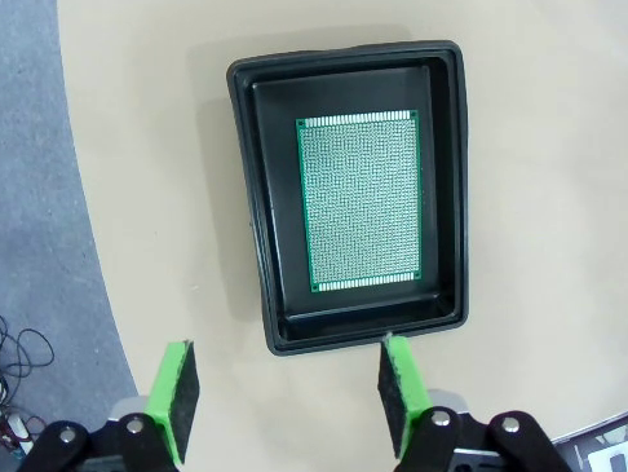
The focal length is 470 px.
What's the distance from my viewpoint to the spot at pixel [319, 274] (centimetres)?

31.9

At what distance from the camera does the spot at pixel [394, 176] appear (centimetres)?

30.1

Less than 10 cm from the camera: is that where the spot at pixel [340, 269] is? Reply YES or NO.

NO

How far is the spot at pixel [127, 379] beyond the spot at pixel [584, 414] as seen from the camera (centimetres)?

91.7

I'm trying to tell which is farther from the camera, the spot at pixel [446, 70] or the spot at pixel [627, 401].

spot at pixel [627, 401]

In three-dimensional space, how far apart are the spot at pixel [446, 70] and the spot at pixel [127, 379] (centimetres)?

136.9

